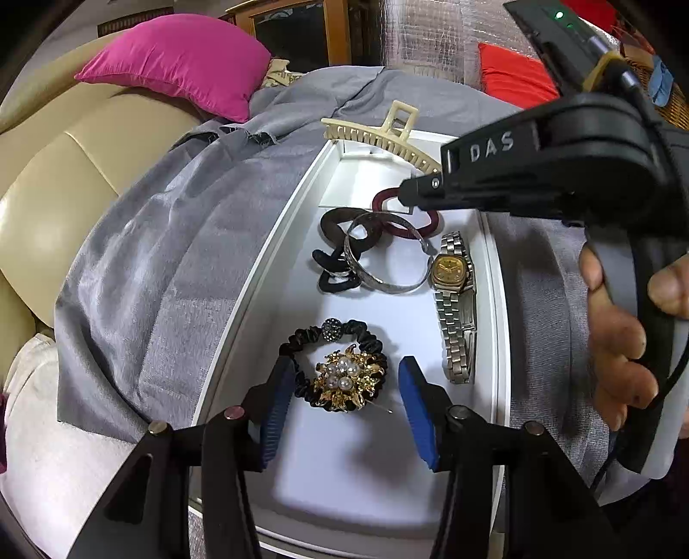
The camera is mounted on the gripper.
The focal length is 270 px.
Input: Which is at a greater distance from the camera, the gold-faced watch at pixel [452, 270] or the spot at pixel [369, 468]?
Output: gold-faced watch at pixel [452, 270]
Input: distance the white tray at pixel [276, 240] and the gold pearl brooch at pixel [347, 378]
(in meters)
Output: 0.092
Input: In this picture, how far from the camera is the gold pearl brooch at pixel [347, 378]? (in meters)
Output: 0.128
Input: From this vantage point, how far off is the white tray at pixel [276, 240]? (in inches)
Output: 6.2
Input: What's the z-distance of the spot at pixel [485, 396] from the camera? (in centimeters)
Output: 10.8
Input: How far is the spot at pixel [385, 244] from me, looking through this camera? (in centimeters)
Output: 19.2
